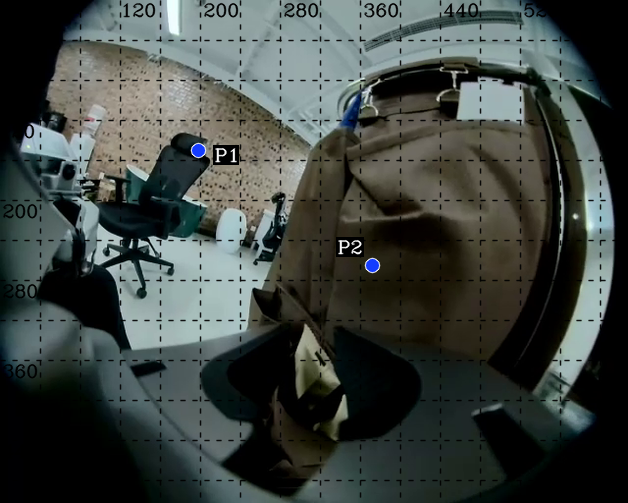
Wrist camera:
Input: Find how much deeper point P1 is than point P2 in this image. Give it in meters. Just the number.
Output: 0.785
